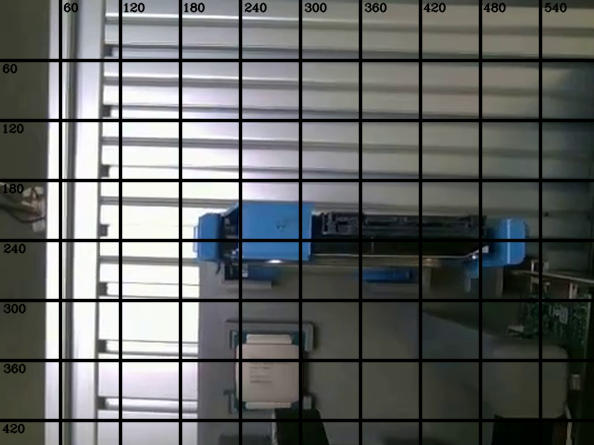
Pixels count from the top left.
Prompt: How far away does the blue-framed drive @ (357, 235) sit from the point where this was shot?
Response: 0.185 meters.

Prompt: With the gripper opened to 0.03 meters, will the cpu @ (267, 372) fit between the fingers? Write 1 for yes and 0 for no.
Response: 0

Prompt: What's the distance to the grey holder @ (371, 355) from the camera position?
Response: 0.335 meters.

